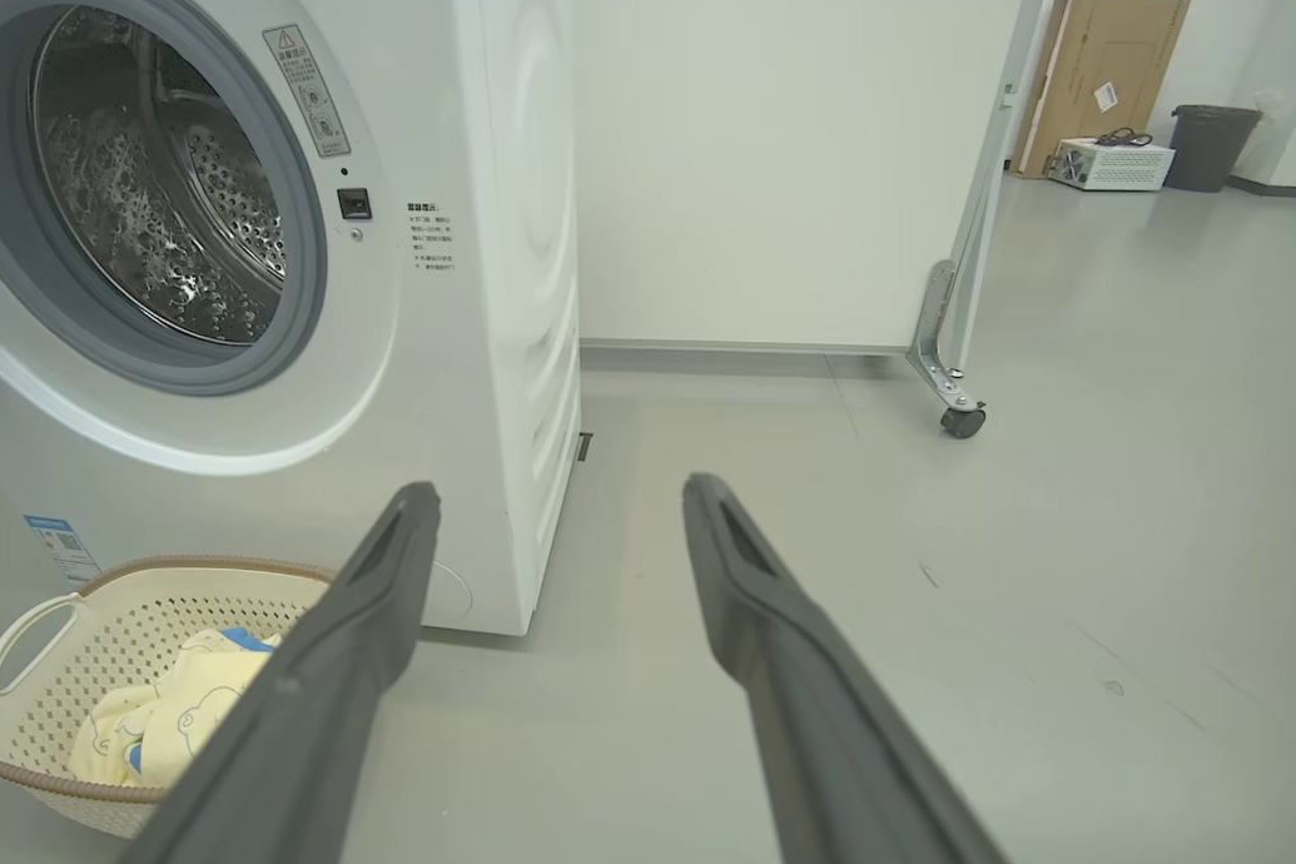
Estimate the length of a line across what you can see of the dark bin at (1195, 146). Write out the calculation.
Real span ≈ 29.3 cm
Edge pixels: (1169, 143), (1242, 152)
Apparent span = √((1242 - 1169)² + (152 - 143)²) = 74 px
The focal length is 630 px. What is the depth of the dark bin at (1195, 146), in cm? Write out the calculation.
Distance = focal length × real span / apparent span = 630 × 29.3 / 74 = 249.4 cm
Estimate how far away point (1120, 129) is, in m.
2.423
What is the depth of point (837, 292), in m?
1.076
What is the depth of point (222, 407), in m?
0.579
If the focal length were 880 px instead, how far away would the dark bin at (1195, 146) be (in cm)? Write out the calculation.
Distance = focal length × real span / apparent span = 880 × 29.3 / 74 = 348.4 cm
